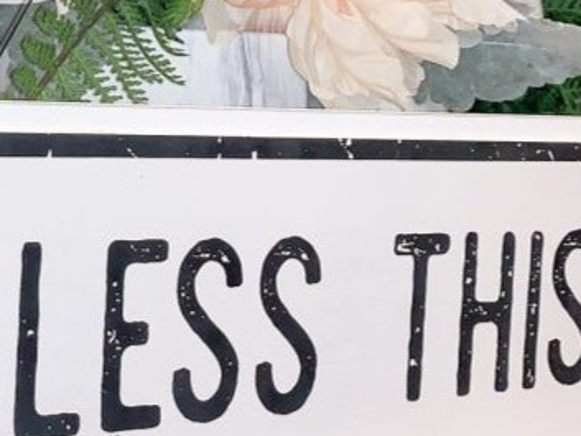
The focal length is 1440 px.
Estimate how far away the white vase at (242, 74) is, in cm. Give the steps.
Edge pixels: (148, 102), (316, 105)
Physical size ~ 6.6 cm
Size in pixels = sqrt((316 - 148)**2 + (105 - 102)**2) = 168 px
Distance = focal length * physical size / size in pixels = 1440 * 6.6 / 168 = 56.6 cm
